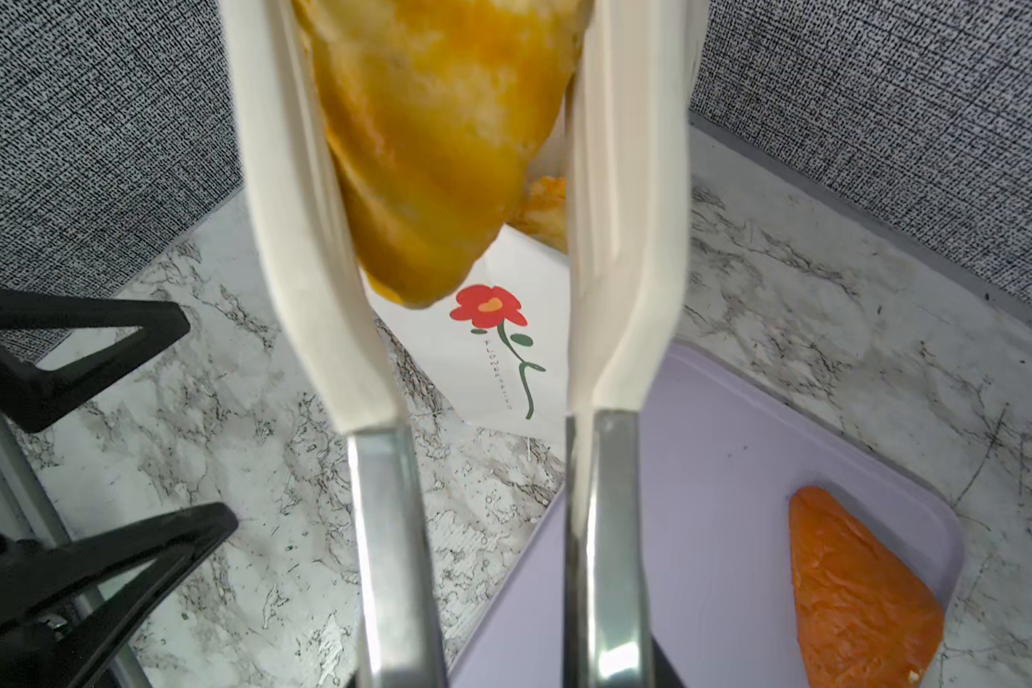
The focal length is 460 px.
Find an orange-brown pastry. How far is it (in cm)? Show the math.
Location: (871, 621)
Opposite edges: (801, 651), (893, 554)
Size in pixels = √((893 - 801)² + (651 - 554)²) = 134 px
Real size ≈ 8.9 cm
Depth = focal length · real size / size in pixels = 460 · 8.9 / 134 = 30.6 cm
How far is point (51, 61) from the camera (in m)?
0.413
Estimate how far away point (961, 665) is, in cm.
32.1
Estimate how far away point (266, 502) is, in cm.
40.7
